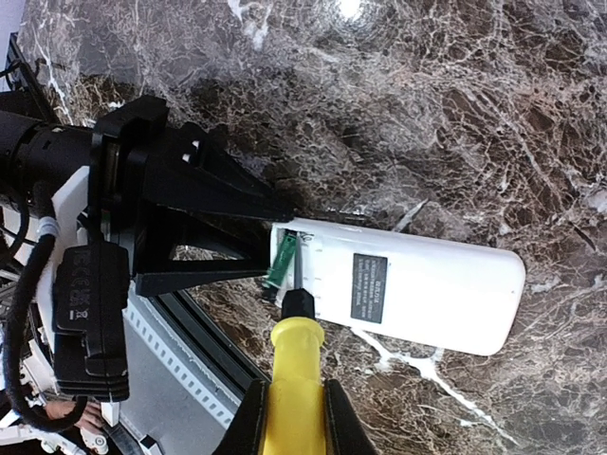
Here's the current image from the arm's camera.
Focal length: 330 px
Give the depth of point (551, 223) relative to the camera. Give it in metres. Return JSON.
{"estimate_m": 0.117}
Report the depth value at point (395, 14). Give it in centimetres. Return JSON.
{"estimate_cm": 12.4}
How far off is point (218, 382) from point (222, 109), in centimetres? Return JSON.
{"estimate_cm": 23.4}
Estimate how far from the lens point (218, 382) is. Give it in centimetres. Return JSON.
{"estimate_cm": 27.4}
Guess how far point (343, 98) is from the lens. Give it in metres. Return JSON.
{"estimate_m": 0.149}
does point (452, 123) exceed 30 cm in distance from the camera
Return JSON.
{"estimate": false}
